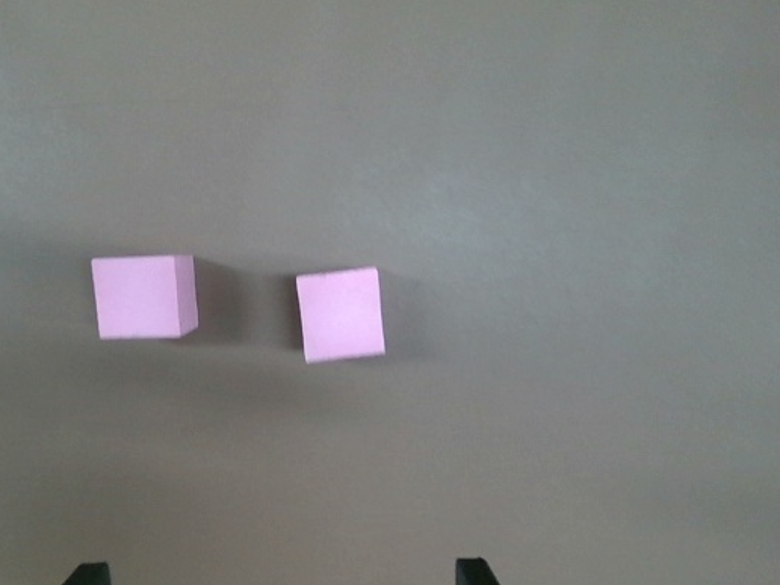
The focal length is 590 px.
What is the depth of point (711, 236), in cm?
46.6
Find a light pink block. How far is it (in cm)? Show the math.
Position in the image: (339, 300)
Endpoints: (336, 272), (345, 356)
Apparent span = sqrt((345 - 336)**2 + (356 - 272)**2) = 84 px
True span ~ 6.3 cm
Depth = focal length * true span / apparent span = 590 * 6.3 / 84 = 44.2 cm
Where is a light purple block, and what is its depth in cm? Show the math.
Position in the image: (144, 292)
Endpoints: (96, 298), (196, 296)
Apparent span = sqrt((196 - 96)**2 + (298 - 296)**2) = 100 px
True span ~ 7.6 cm
Depth = focal length * true span / apparent span = 590 * 7.6 / 100 = 44.8 cm
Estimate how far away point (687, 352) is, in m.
0.48
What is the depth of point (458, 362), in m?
0.49
